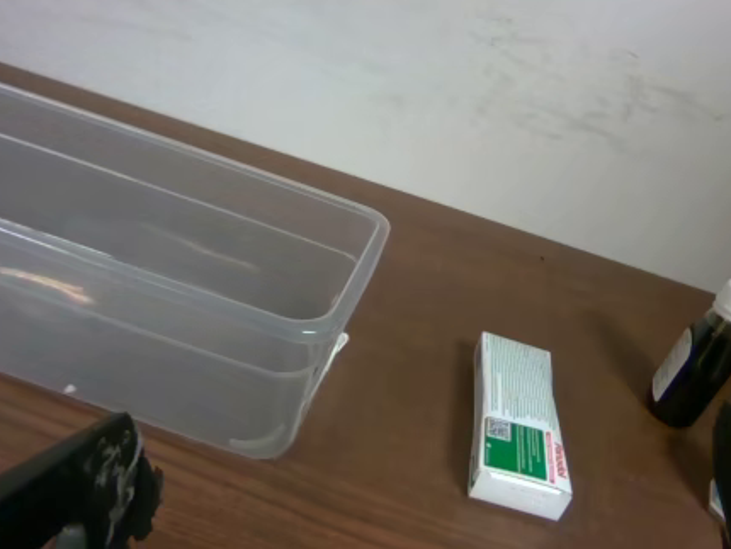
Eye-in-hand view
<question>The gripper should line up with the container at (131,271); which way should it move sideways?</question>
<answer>left</answer>
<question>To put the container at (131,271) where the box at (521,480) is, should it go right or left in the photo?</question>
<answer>right</answer>
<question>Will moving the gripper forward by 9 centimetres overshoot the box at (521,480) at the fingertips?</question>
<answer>no</answer>
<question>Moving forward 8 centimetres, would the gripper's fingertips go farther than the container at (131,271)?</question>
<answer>no</answer>
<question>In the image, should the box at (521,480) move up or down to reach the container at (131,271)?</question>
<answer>up</answer>
